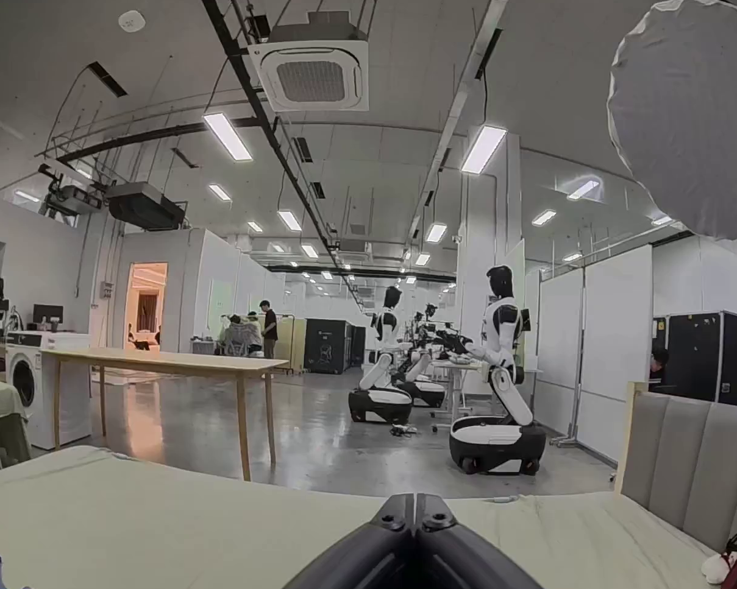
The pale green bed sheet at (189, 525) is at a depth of 0.60 m.
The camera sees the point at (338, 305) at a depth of 8.54 m.
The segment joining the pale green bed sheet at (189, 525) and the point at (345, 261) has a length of 8.48 m.
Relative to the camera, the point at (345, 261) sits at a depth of 8.98 m.
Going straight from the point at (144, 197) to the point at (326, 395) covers 5.00 m.
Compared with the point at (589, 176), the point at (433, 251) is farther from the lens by 2.00 m.
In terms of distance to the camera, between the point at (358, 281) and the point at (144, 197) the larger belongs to the point at (358, 281).
